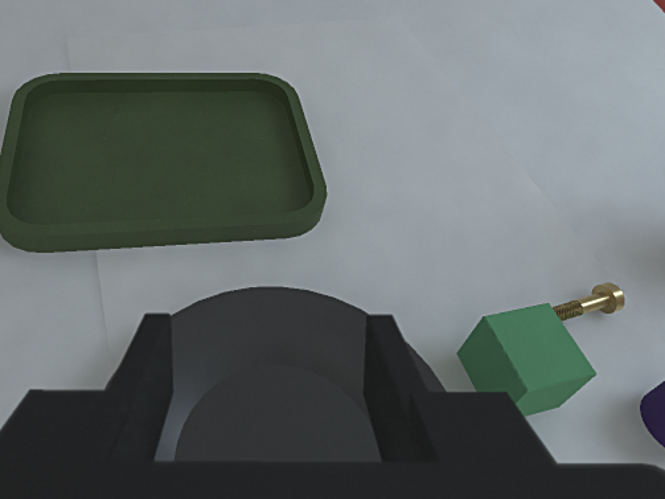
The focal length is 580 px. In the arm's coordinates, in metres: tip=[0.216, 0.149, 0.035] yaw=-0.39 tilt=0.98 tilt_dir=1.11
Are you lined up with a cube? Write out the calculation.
Cube: at (525, 359)
Going straight down, the gripper lands at: (235, 492)
Error right in the picture: about 0.117 m
Error up in the picture: about 0.047 m
Picture right, in the arm's axes = (cos(yaw), sin(yaw)) = (cos(-0.39), sin(-0.39)) = (0.925, -0.380)
Picture up, in the arm's axes = (-sin(yaw), cos(yaw)) = (0.380, 0.925)
Move = error right * picture right + error up * picture up = 0.117 * (0.925, -0.380) + 0.047 * (0.380, 0.925) = (0.126, -0.001) m
Goal = tip + move = (0.216, 0.149) + (0.126, -0.001) = (0.342, 0.148) m
Distance to move = sqrt(0.126^2 + (-0.001)^2) = 0.126 m
Lined up (within 0.02 m)? 0.126 >= 0.02, so no
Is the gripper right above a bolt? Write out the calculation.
Bolt: at (596, 301)
Going straight down, the gripper lands at: (235, 492)
Error right in the picture: about 0.181 m
Error up in the picture: about 0.095 m
Picture right, in the arm's axes = (cos(yaw), sin(yaw)) = (cos(-0.39), sin(-0.39)) = (0.925, -0.380)
Picture up, in the arm's axes = (-sin(yaw), cos(yaw)) = (0.380, 0.925)
Move = error right * picture right + error up * picture up = 0.181 * (0.925, -0.380) + 0.095 * (0.380, 0.925) = (0.204, 0.019) m
Goal = tip + move = (0.216, 0.149) + (0.204, 0.019) = (0.420, 0.168) m
Distance to move = sqrt(0.204^2 + 0.019^2) = 0.205 m
Lined up (within 0.02 m)? 0.205 >= 0.02, so no
